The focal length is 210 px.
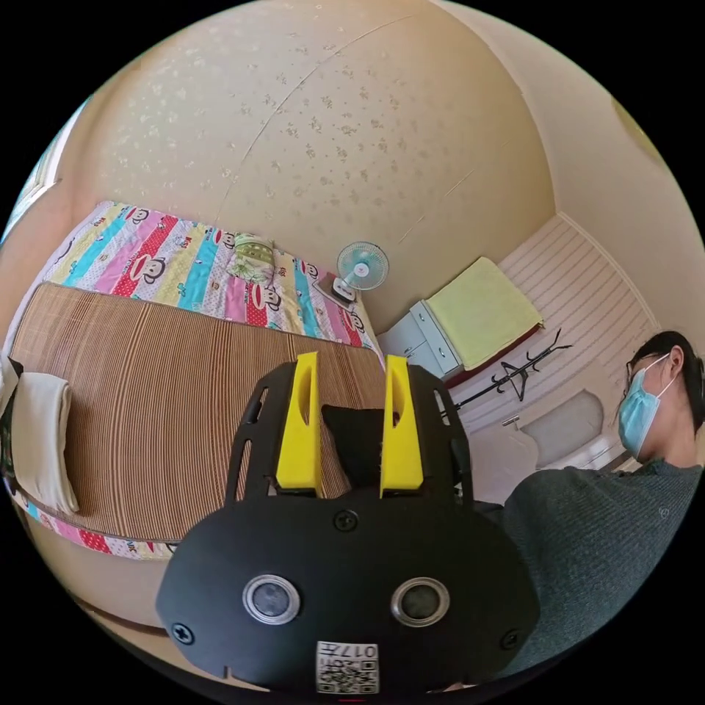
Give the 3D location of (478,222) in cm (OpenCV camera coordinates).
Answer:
(136.0, -150.1, 175.7)

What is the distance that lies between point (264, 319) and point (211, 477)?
0.843m

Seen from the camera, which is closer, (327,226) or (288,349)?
(288,349)

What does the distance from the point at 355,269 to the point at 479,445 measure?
9.056ft

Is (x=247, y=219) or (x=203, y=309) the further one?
(x=247, y=219)

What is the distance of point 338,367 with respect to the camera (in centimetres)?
126.8

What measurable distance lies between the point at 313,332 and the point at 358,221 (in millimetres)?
1059

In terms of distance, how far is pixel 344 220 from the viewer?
1497mm

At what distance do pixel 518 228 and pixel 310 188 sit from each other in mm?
2560

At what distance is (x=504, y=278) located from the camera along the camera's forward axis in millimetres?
2086

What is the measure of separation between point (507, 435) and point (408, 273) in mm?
2437

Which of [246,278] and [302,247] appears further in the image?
[302,247]

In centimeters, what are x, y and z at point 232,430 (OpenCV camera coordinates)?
(-45.9, 26.7, 67.2)

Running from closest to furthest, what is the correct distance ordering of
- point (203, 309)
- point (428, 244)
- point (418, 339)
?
point (203, 309), point (428, 244), point (418, 339)

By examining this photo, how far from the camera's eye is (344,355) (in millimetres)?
1378

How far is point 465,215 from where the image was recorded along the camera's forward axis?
1661mm

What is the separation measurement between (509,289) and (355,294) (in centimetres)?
191.0

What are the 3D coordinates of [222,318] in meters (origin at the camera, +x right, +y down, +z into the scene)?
(-0.663, -0.204, 0.907)

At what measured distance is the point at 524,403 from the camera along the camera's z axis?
208.6 cm

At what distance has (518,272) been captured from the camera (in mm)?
2164

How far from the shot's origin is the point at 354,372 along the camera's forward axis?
1340 mm

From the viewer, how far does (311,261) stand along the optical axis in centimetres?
175.5

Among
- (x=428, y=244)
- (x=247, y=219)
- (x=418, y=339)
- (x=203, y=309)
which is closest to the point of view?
(x=203, y=309)
